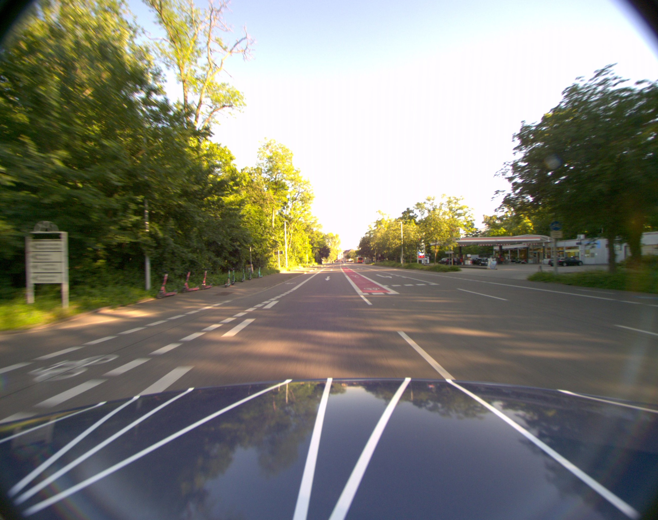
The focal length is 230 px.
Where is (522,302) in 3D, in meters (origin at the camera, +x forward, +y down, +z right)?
(7.98, 1.37, 6.65)

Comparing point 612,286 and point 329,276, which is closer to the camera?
point 612,286

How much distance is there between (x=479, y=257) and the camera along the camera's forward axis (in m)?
63.9

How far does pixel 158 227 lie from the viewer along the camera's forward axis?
34.6 ft

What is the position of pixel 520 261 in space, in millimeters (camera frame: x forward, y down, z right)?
(49579, -230, 40855)

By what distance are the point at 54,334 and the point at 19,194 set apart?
690 centimetres

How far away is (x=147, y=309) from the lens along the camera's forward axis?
871 centimetres

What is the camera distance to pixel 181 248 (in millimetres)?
11923

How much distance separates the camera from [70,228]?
735 centimetres

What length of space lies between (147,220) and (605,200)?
70.8 feet

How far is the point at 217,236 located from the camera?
12.6 m

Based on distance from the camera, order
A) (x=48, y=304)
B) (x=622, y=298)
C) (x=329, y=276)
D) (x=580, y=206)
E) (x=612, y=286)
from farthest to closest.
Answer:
(x=329, y=276) → (x=580, y=206) → (x=612, y=286) → (x=622, y=298) → (x=48, y=304)

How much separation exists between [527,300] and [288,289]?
444 inches

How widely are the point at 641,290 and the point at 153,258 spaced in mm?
20313

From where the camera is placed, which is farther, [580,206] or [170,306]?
[580,206]

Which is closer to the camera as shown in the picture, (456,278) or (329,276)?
(456,278)

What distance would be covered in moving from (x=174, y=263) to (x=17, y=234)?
5211mm

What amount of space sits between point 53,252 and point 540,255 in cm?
6270

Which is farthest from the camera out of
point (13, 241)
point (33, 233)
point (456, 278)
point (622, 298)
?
point (456, 278)

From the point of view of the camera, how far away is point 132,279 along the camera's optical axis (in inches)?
411

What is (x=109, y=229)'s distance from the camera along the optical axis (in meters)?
7.51

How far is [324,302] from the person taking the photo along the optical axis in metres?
9.23

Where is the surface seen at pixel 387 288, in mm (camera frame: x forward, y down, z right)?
(12924, 1424, 3215)
